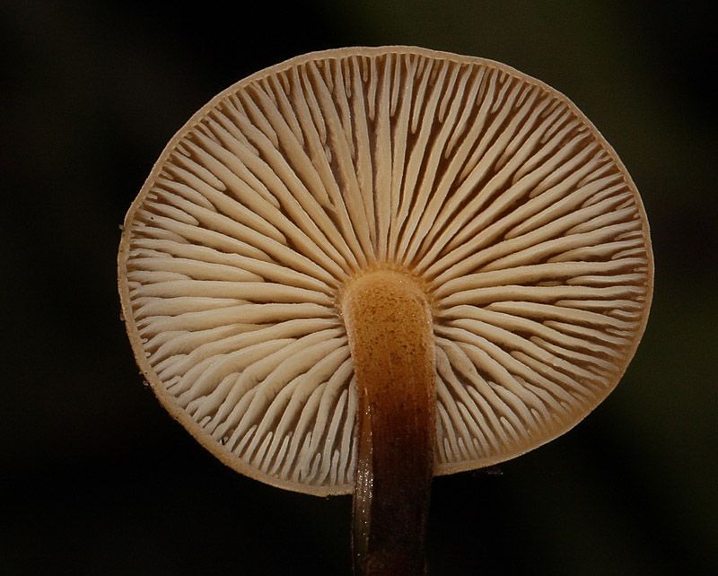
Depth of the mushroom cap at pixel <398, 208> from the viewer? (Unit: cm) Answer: The depth is 6.0cm.
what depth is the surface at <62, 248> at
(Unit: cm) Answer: About 7.5cm.
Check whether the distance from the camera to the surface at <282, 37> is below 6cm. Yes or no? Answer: no
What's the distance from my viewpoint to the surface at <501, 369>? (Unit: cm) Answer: It's 6.2cm away.
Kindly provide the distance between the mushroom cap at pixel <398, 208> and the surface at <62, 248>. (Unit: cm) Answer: The distance is about 2.8cm.
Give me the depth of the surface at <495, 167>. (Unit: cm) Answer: Close to 5.9cm.
